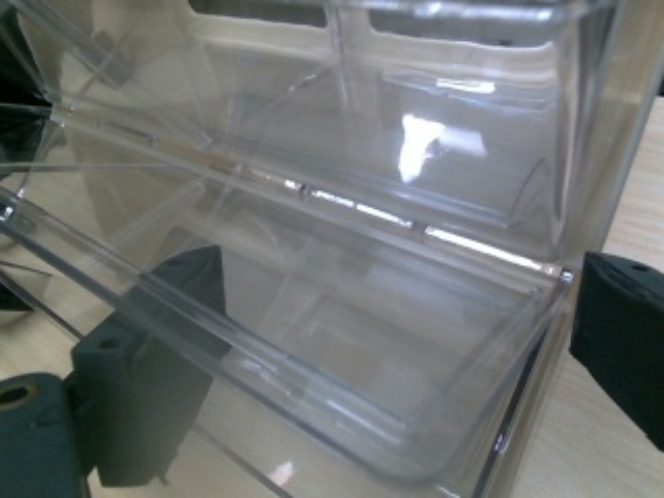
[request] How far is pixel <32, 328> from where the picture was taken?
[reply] 31.7 cm
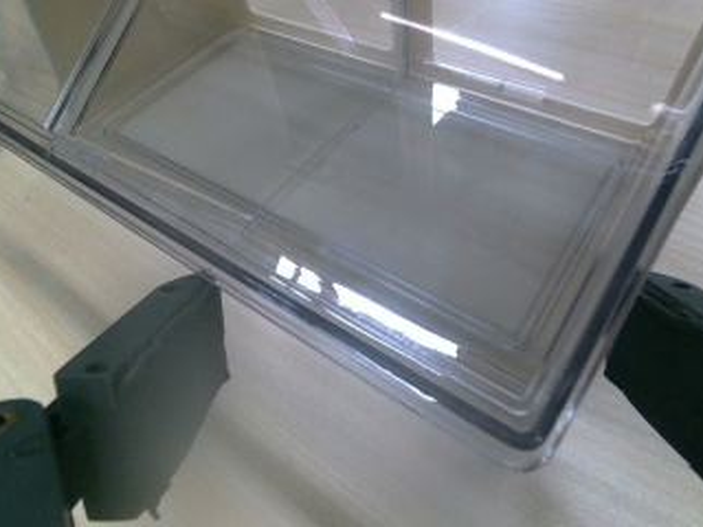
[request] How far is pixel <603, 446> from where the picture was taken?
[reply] 13.6 cm
